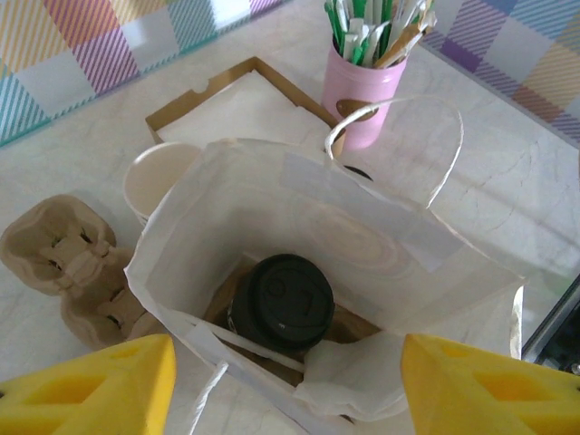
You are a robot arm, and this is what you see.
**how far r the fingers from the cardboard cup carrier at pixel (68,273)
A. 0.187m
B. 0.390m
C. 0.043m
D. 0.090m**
B.

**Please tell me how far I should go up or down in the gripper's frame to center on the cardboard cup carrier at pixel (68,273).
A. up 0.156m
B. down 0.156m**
B.

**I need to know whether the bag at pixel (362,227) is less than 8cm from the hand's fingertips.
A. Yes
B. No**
B.

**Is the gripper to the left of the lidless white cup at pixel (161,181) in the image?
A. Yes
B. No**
B.

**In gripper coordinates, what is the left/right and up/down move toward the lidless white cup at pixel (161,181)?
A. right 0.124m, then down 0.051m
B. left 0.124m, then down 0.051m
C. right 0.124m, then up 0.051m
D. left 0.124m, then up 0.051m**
B.

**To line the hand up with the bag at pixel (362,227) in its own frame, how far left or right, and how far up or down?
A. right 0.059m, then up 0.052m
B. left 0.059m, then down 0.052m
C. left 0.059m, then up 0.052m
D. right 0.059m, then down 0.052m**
D.

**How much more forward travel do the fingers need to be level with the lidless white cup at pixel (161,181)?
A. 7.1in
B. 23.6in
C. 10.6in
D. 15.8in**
C.

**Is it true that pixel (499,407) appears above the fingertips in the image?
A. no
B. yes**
A.

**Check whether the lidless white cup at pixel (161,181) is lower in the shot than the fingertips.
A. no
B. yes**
A.

